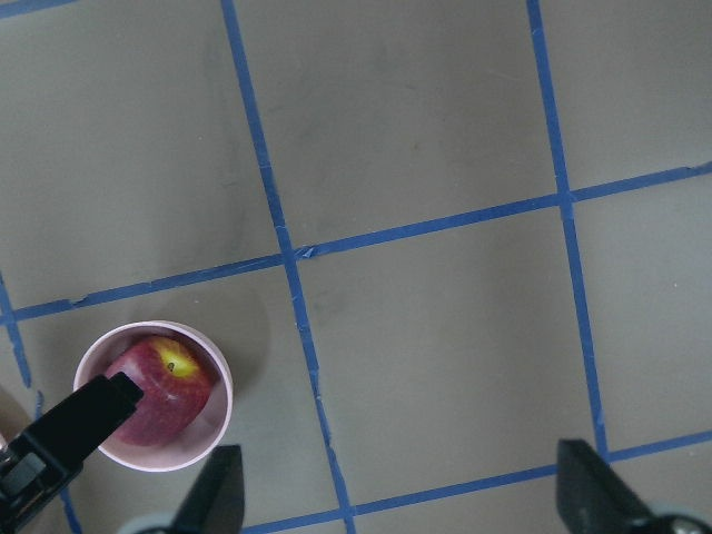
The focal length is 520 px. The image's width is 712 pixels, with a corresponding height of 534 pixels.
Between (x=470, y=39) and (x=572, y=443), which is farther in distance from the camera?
(x=470, y=39)

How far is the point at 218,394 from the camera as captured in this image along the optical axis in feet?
1.36

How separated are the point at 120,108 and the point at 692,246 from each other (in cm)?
48.5

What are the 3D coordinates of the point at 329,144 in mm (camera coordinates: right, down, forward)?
(-22, -101, 417)

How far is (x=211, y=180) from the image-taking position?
420 millimetres

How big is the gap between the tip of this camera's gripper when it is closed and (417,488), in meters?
0.34

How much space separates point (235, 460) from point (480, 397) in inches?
13.72

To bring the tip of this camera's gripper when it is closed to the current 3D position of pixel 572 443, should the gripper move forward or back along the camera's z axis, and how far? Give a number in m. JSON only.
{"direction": "back", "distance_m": 0.021}

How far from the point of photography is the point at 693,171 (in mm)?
426

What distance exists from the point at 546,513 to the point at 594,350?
0.16 metres

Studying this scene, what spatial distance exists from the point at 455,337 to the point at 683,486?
0.840 ft

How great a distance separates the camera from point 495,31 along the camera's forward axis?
40.7cm

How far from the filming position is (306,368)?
445 millimetres

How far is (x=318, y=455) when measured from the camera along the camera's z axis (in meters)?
0.46

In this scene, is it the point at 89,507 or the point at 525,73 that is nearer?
the point at 525,73

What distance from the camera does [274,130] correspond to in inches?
16.35

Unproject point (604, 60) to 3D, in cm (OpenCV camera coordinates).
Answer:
(19.8, -16.7, 41.2)

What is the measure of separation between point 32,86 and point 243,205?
18.9 centimetres

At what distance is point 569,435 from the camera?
458 mm

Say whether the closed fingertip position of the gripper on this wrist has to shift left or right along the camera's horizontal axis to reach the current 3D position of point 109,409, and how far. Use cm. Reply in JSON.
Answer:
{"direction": "left", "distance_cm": 15.1}

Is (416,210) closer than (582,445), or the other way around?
(582,445)

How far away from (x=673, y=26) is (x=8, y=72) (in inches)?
20.83

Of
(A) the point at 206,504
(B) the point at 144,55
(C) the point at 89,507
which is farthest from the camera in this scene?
(C) the point at 89,507

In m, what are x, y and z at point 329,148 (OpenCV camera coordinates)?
(-0.022, -0.097, 0.418)

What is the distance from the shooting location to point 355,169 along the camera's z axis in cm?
42.1

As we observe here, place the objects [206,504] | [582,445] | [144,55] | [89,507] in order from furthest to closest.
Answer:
1. [89,507]
2. [144,55]
3. [582,445]
4. [206,504]

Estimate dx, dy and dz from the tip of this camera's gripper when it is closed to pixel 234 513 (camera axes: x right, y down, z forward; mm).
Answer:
(-45, 7, -25)
